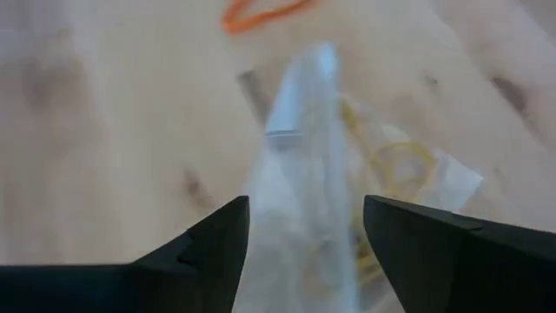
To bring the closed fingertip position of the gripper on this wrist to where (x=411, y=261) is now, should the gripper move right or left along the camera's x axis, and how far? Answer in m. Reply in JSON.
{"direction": "right", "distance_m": 0.025}

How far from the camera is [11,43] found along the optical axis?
20.8 centimetres

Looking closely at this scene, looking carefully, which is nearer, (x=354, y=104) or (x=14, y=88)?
(x=354, y=104)

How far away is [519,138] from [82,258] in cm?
25.5

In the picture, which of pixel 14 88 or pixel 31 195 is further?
pixel 14 88

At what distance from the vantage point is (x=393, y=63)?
17.2 cm

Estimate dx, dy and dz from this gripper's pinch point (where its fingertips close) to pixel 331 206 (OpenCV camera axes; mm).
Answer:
(18, 8, 45)

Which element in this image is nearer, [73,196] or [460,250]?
[460,250]

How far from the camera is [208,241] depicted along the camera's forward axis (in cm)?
6.7

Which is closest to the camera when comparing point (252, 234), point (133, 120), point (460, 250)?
point (460, 250)

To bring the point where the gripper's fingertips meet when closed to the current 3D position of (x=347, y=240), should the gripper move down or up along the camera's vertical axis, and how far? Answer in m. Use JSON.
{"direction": "down", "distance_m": 0.025}

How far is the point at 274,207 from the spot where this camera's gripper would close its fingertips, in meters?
0.051

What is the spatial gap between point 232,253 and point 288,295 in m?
0.081

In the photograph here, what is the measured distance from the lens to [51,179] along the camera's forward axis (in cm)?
17.6

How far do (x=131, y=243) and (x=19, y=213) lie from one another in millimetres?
78

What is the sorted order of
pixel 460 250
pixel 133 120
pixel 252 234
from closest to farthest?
pixel 460 250, pixel 252 234, pixel 133 120

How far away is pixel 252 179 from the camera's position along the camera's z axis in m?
0.163

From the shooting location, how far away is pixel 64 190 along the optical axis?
0.173 m

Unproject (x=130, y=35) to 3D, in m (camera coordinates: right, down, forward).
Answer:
(-0.106, -0.088, 0.199)

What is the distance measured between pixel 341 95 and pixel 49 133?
19.2cm

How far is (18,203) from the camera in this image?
0.174 m

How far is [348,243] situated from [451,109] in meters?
0.097

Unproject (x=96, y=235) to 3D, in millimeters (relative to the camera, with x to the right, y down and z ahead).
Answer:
(-107, 45, 164)

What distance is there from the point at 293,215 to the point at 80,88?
6.64 inches

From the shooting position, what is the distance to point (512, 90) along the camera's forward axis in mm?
160

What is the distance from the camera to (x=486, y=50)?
168 mm

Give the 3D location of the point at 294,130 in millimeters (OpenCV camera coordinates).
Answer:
(9, -17, 168)
